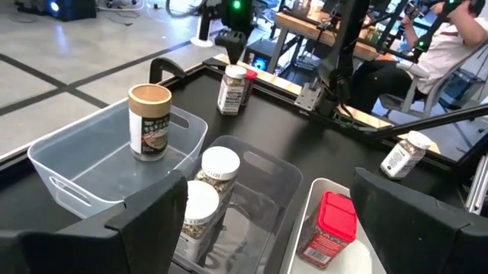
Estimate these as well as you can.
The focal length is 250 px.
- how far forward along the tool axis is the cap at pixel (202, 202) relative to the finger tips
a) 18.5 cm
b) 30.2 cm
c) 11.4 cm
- c) 11.4 cm
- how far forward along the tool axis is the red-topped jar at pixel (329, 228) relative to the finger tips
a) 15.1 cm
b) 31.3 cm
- a) 15.1 cm
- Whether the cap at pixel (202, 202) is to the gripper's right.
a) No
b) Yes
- a) No
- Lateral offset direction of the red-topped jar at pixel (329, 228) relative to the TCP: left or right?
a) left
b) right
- b) right
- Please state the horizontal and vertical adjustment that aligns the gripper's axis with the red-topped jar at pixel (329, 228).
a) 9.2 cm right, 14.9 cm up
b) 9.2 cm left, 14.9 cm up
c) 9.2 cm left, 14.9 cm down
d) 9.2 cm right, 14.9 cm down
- d) 9.2 cm right, 14.9 cm down
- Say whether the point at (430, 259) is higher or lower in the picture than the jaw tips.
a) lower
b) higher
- a) lower
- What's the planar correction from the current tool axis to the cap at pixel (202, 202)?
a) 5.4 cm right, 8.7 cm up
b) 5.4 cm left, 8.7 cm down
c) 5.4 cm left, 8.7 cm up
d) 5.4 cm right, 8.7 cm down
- b) 5.4 cm left, 8.7 cm down
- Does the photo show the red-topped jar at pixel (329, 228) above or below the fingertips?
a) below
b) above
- a) below
